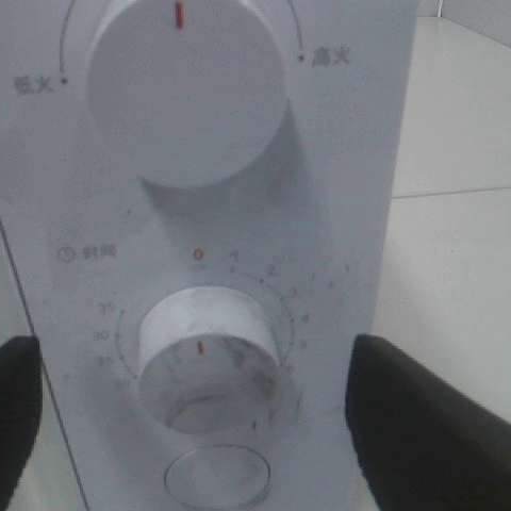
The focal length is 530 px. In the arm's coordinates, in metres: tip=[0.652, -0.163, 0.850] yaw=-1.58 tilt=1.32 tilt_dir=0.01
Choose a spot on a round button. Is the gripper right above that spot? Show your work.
Round button: pixel (218, 475)
Where the gripper would land: below the picture
Offset right in the picture ≈ 0.004 m
Offset up in the picture ≈ 0.020 m
Picture right, in the arm's axes = (cos(yaw), sin(yaw)) = (cos(-1.58), sin(-1.58)) = (-0.009, -1.000)
Picture up, in the arm's axes = (-sin(yaw), cos(yaw)) = (1.000, -0.009)
Move = offset right × picture right + offset up × picture up = 0.004 × (-0.009, -1.000) + 0.020 × (1.000, -0.009) = (0.020, -0.004) m
Goal = tip + move = (0.652, -0.163) + (0.020, -0.004) = (0.672, -0.167) m
Length of the move = √(0.020² + (-0.004)²) = 0.02040 m
Lined up (within 0.02 m)? 0.02040 ≥ 0.02, so no
